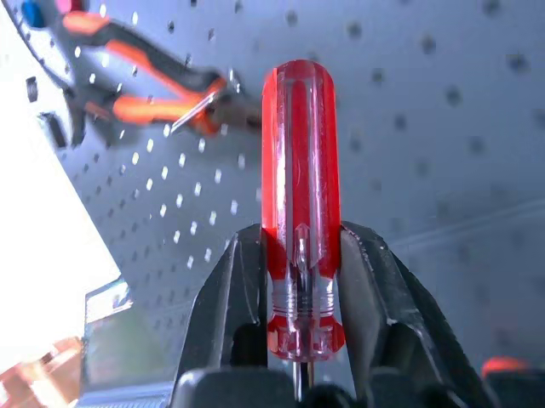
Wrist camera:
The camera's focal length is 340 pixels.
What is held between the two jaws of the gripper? A screwdriver is between the gripper's jaws.
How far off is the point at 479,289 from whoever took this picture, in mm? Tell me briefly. The camera sees the point at 479,289 at a depth of 163 mm.
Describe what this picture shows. A black gripper holds a screwdriver with a red and clear handle in front of a perforated board, with a blurry orange and black hand tool behind it.
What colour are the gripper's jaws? Black
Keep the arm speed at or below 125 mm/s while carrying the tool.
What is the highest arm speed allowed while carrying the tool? The highest arm speed allowed is 125 mm/s.
